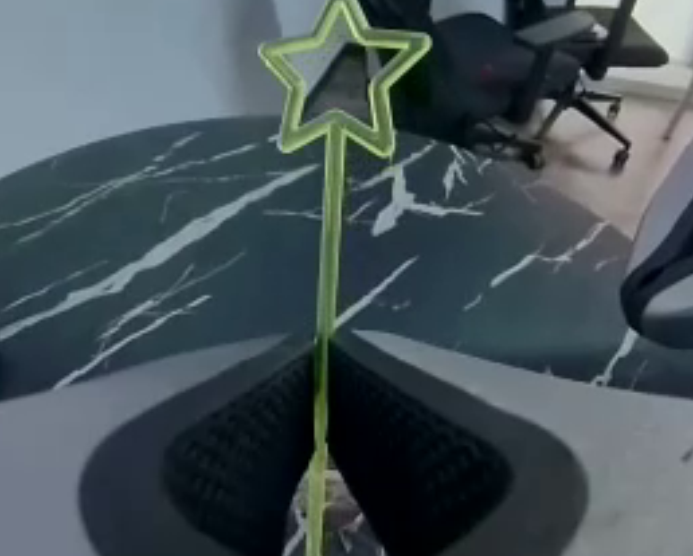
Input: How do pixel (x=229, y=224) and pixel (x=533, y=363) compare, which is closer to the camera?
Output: Pixel (x=533, y=363)
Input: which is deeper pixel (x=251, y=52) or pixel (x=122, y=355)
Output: Pixel (x=251, y=52)
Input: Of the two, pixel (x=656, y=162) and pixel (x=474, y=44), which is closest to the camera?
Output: Pixel (x=474, y=44)
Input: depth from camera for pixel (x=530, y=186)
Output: 36.0 cm
